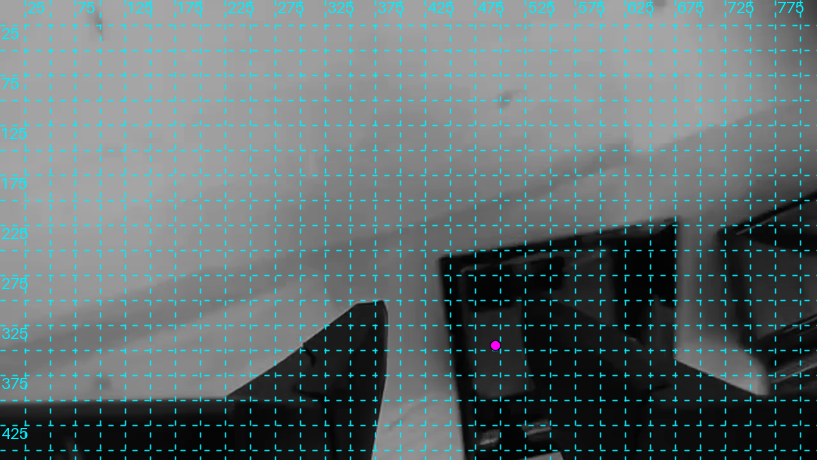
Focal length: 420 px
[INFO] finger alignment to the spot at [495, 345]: right: 1.4 centimeters, down: 1.6 centimeters
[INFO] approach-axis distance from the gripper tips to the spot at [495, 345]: 0.6 centimeters
